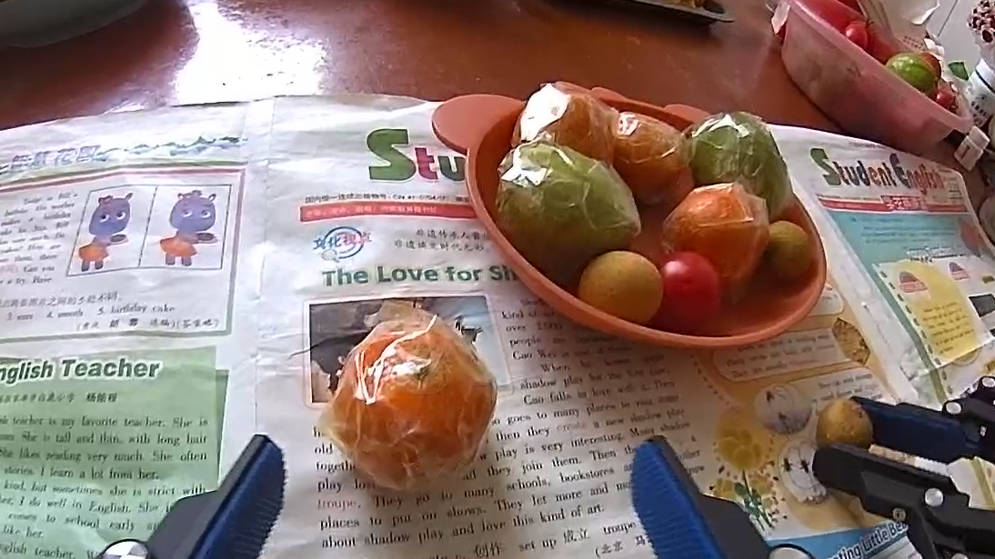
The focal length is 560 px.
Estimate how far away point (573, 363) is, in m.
0.179
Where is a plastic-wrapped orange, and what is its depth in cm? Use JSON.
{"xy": [410, 409], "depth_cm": 12.7}
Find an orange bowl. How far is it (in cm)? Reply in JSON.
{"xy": [477, 126], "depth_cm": 20.8}
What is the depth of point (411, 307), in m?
0.182
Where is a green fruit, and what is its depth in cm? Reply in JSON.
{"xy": [906, 64], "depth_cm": 30.5}
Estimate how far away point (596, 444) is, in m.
0.162
